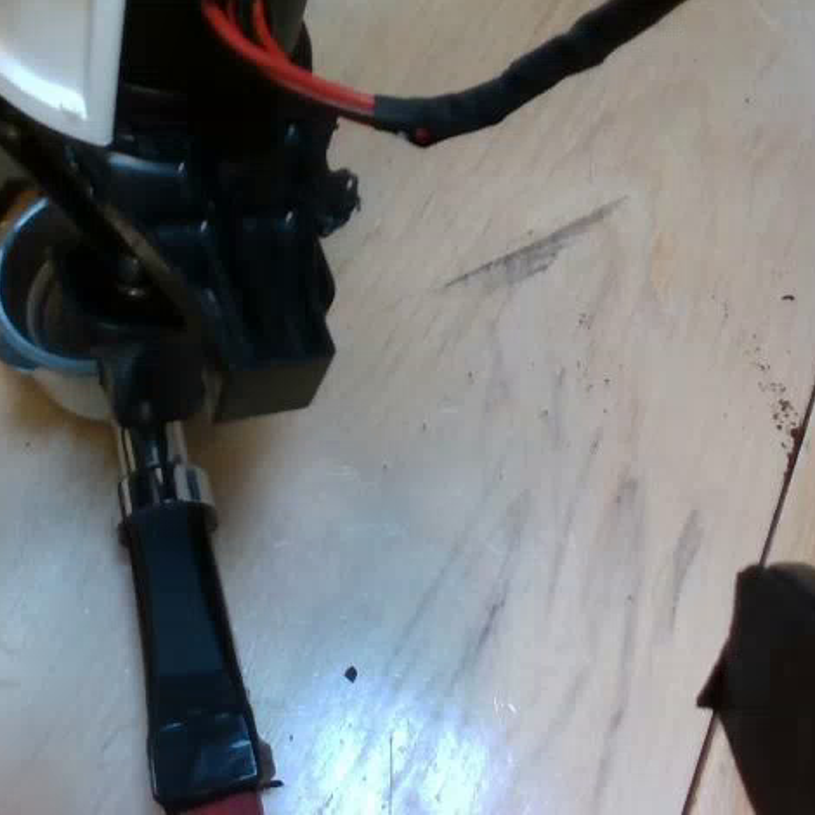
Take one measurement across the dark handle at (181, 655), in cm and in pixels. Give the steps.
Physical size: about 2.2 cm
Opposite edges: (144, 660), (234, 650)
Size in pixels = sqrt((234 - 144)^2 + (660 - 650)^2) = 91 px
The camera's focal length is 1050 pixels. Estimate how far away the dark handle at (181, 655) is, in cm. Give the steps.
Depth = focal length * physical size / size in pixels = 1050 * 2.2 / 91 = 25.4 cm
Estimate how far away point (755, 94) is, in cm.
36.6
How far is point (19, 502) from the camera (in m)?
0.302
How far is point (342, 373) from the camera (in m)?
0.321
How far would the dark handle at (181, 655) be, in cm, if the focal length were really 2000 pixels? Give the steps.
Depth = focal length * physical size / size in pixels = 2000 * 2.2 / 91 = 48.4 cm
